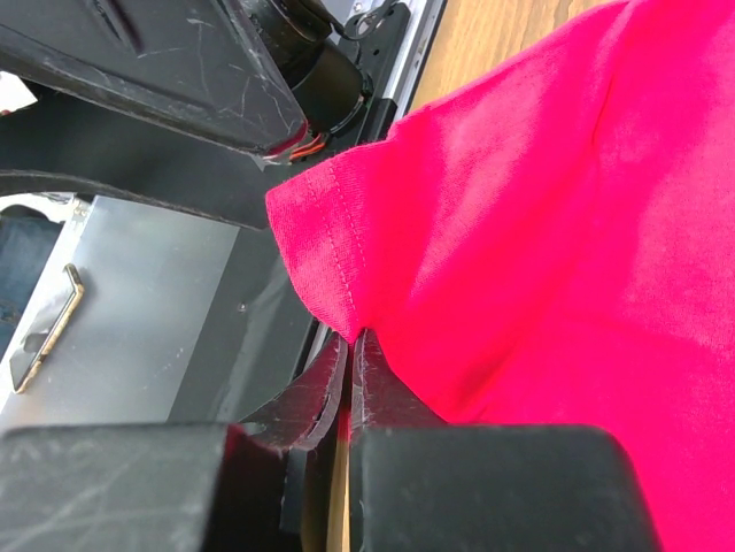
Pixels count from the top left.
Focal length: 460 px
Taking depth into account, the t-shirt seen at (528,230) and the spot at pixel (201,245) are 35.2 centimetres apart.
Taking depth into account, the spot at pixel (600,398) and the spot at pixel (115,466) are 21.3 centimetres apart.
Taking depth into account, the spot at pixel (554,219) and the spot at pixel (656,473) are 11.5 centimetres apart.
Taking depth into account, the spot at pixel (106,37) and the spot at pixel (374,228) are 8.5 centimetres apart.
Measured from the camera, the spot at pixel (115,466) is 3.2 centimetres away.
